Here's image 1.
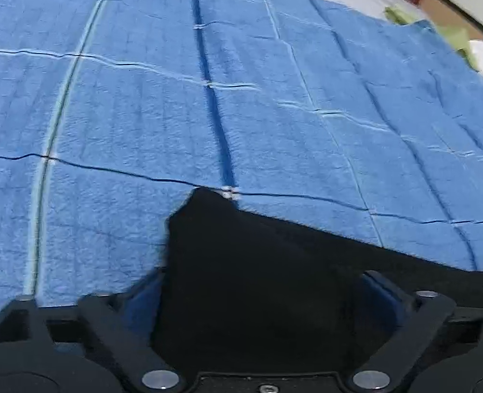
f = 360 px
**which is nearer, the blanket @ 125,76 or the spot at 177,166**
The spot at 177,166

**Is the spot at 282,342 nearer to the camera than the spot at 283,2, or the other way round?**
The spot at 282,342

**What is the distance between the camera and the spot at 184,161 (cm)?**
About 21.2 centimeters

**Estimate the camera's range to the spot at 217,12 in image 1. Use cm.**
About 36.6 centimeters

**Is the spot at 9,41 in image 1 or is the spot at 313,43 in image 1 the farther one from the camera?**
The spot at 313,43 in image 1

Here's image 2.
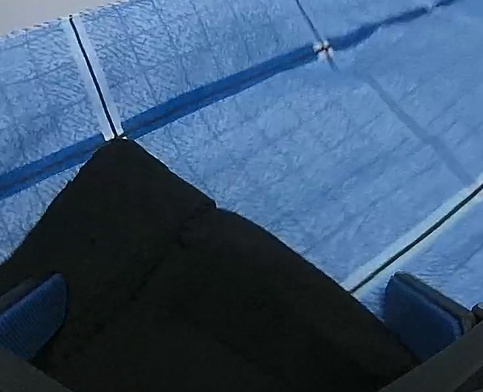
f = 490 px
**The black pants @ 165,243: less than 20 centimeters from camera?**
Yes

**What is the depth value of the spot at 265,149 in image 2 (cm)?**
About 19.6 centimeters

